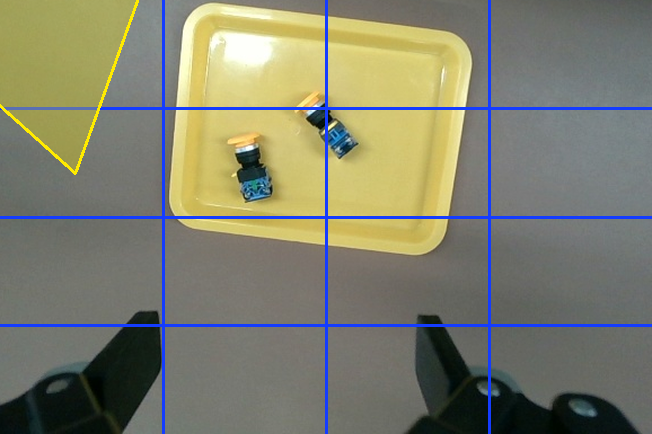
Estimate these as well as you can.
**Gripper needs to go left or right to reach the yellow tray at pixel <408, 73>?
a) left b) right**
b) right

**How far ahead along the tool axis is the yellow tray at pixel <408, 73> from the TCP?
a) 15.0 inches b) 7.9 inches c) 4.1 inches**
a) 15.0 inches

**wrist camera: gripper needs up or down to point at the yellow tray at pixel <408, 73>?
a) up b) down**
a) up

